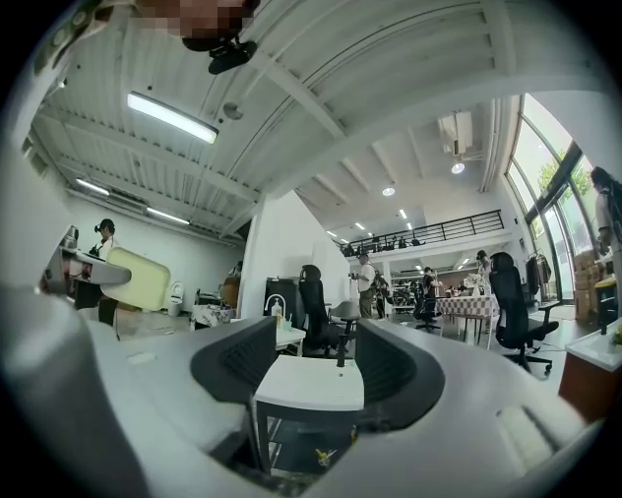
When you look at this picture and think about how far things are from the camera, which would you say is nearer, pixel 305,260 or pixel 336,109? Tell me briefly. pixel 336,109
Estimate the camera's range to pixel 233,203. Give it in meters. A rough figure will do. Tell me briefly. About 3.0 m.
How far is pixel 185,302 from me, looking through this camera (meters)? A rough figure will do. Tell me briefly. I'd estimate 3.5 m.
I'd like the distance from the camera to pixel 379,206. Give it in meters. A rough figure will do. Tell me briefly. 6.6 m from the camera.
Which one's nearer, pixel 399,195 or pixel 255,238? Tell me briefly. Pixel 255,238.
How far is pixel 185,302 away from pixel 305,260 (meters)? A rough figure will do. Tell me briefly. ~3.9 m
